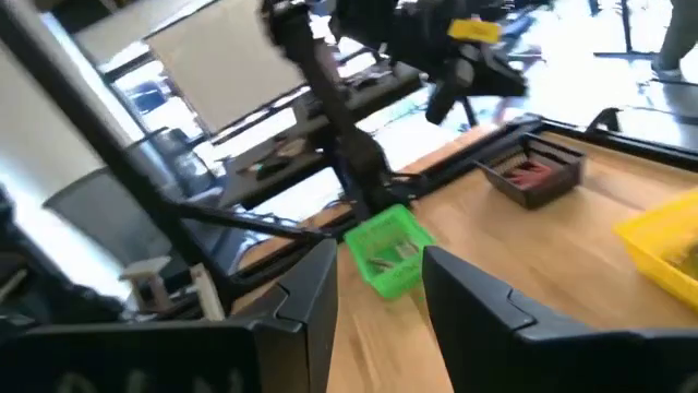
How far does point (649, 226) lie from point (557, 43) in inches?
145.93

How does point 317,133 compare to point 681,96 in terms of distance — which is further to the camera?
point 681,96

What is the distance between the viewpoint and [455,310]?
8.1 centimetres

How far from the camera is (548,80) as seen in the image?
10.335 ft

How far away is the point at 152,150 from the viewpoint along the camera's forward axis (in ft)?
9.289

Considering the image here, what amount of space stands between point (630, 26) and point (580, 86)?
61.6 centimetres

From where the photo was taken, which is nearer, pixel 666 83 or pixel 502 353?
pixel 502 353

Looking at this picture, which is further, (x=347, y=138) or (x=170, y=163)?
(x=170, y=163)

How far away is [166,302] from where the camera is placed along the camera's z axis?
1.604 meters

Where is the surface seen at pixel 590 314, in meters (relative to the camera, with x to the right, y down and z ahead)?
(0.248, 0.124, 0.371)

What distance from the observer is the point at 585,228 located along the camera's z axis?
18.43 inches

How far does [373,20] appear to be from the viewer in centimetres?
34.3

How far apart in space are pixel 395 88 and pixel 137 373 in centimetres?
108.1

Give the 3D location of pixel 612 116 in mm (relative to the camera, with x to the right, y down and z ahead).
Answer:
(448, -142, 614)

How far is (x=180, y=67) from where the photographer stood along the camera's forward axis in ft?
9.485

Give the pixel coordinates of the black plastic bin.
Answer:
[534,174]

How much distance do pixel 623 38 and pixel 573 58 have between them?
44.4 centimetres

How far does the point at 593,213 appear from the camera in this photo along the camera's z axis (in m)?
0.484
